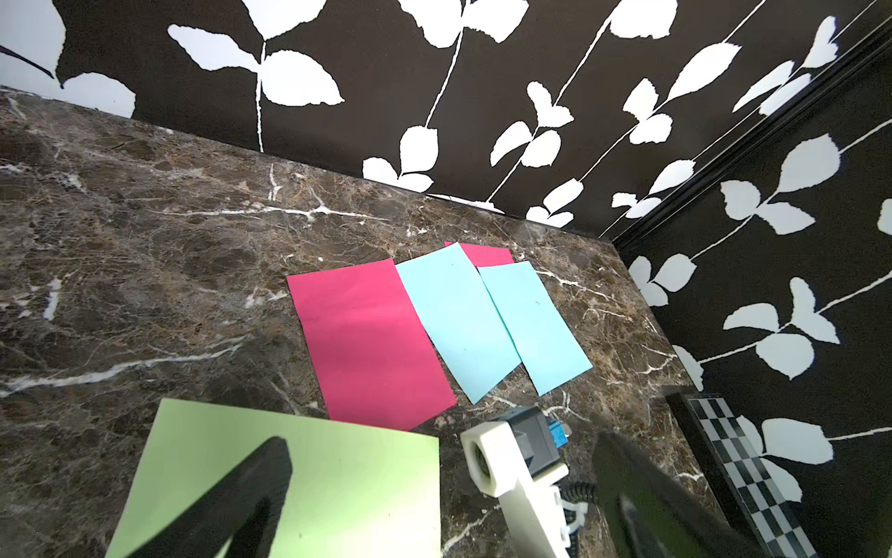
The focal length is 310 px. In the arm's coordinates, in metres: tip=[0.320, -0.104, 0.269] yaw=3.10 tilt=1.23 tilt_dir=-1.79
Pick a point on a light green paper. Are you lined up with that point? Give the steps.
Light green paper: pixel (364, 491)
Spot straight below the gripper: (363, 491)
Offset right in the picture ≈ 0.000 m
Offset up in the picture ≈ 0.000 m
Picture right, in the arm's axes = (cos(yaw), sin(yaw)) = (cos(3.10), sin(3.10)) = (-0.999, 0.042)
Picture up, in the arm's axes = (-sin(yaw), cos(yaw)) = (-0.042, -0.999)
Move = offset right · picture right + offset up · picture up = 0.000 · (-0.999, 0.042) + 0.000 · (-0.042, -0.999) = (0.000, 0.000) m
Target = tip + move = (0.320, -0.104) + (0.000, 0.000) = (0.320, -0.104) m
Distance to move = √(0.000² + 0.000²) = 0.000 m
Lined up (within 0.02 m)? 0.000 < 0.02, so yes
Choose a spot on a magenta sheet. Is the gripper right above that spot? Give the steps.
Magenta sheet: pixel (379, 370)
Spot straight below the gripper: (363, 491)
Offset right in the picture ≈ 0.043 m
Offset up in the picture ≈ 0.135 m
Picture right, in the arm's axes = (cos(yaw), sin(yaw)) = (cos(3.10), sin(3.10)) = (-0.999, 0.042)
Picture up, in the arm's axes = (-sin(yaw), cos(yaw)) = (-0.042, -0.999)
Move = offset right · picture right + offset up · picture up = 0.043 · (-0.999, 0.042) + 0.135 · (-0.042, -0.999) = (-0.049, -0.133) m
Target = tip + move = (0.320, -0.104) + (-0.049, -0.133) = (0.271, -0.237) m
Distance to move = √((-0.049)² + (-0.133)²) = 0.142 m
Lined up (within 0.02 m)? 0.142 ≥ 0.02, so no
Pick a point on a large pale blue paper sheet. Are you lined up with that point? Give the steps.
Large pale blue paper sheet: pixel (456, 310)
Spot straight below the gripper: (363, 491)
Offset right in the picture ≈ 0.151 m
Offset up in the picture ≈ 0.243 m
Picture right, in the arm's axes = (cos(yaw), sin(yaw)) = (cos(3.10), sin(3.10)) = (-0.999, 0.042)
Picture up, in the arm's axes = (-sin(yaw), cos(yaw)) = (-0.042, -0.999)
Move = offset right · picture right + offset up · picture up = 0.151 · (-0.999, 0.042) + 0.243 · (-0.042, -0.999) = (-0.161, -0.236) m
Target = tip + move = (0.320, -0.104) + (-0.161, -0.236) = (0.159, -0.340) m
Distance to move = √((-0.161)² + (-0.236)²) = 0.286 m
Lined up (within 0.02 m)? 0.286 ≥ 0.02, so no
